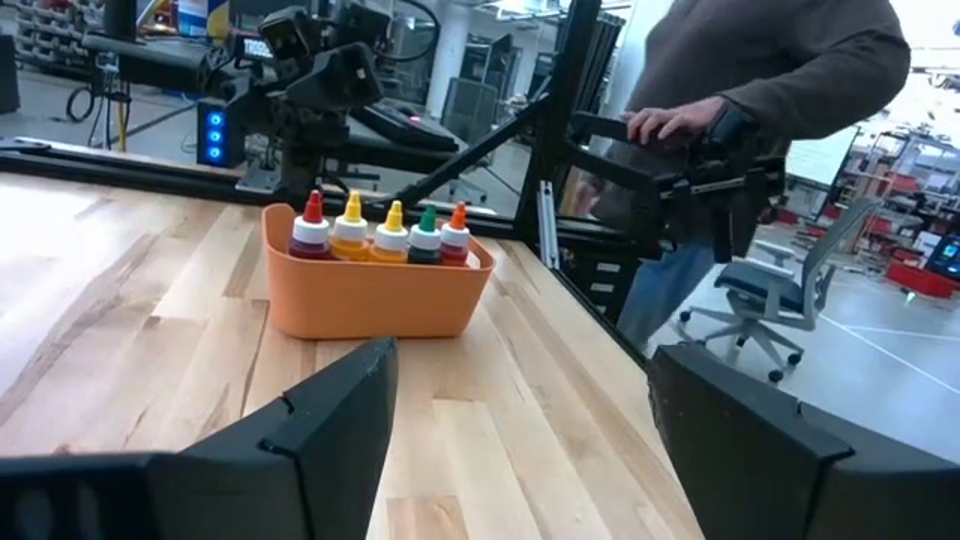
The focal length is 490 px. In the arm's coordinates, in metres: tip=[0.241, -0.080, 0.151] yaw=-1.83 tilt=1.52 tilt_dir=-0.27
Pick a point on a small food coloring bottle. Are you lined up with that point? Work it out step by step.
Small food coloring bottle: at (348, 240)
Where the gripper would land if it went straight down: below the picture
Gap right in the picture ≈ -0.110 m
Gap up in the picture ≈ 0.315 m
Picture right, in the arm's axes = (cos(yaw), sin(yaw)) = (cos(-1.83), sin(-1.83)) = (-0.256, -0.967)
Picture up, in the arm's axes = (-sin(yaw), cos(yaw)) = (0.967, -0.256)
Move = gap right × picture right + gap up × picture up = -0.110 × (-0.256, -0.967) + 0.315 × (0.967, -0.256) = (0.333, 0.026) m
New position = tip + move = (0.241, -0.080) + (0.333, 0.026) = (0.574, -0.054) m
Distance to move = √(0.333² + 0.026²) = 0.334 m
Lined up (within 0.02 m)? 0.334 ≥ 0.02, so no
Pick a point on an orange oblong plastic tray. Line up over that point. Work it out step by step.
Orange oblong plastic tray: at (338, 300)
Where the gripper would land if it went straight down: below the picture
Gap right in the picture ≈ -0.105 m
Gap up in the picture ≈ 0.279 m
Picture right, in the arm's axes = (cos(yaw), sin(yaw)) = (cos(-1.83), sin(-1.83)) = (-0.256, -0.967)
Picture up, in the arm's axes = (-sin(yaw), cos(yaw)) = (0.967, -0.256)
Move = gap right × picture right + gap up × picture up = -0.105 × (-0.256, -0.967) + 0.279 × (0.967, -0.256) = (0.297, 0.030) m
New position = tip + move = (0.241, -0.080) + (0.297, 0.030) = (0.538, -0.050) m
Distance to move = √(0.297² + 0.030²) = 0.299 m
Already lined up (within 0.02 m)? 0.299 ≥ 0.02, so no
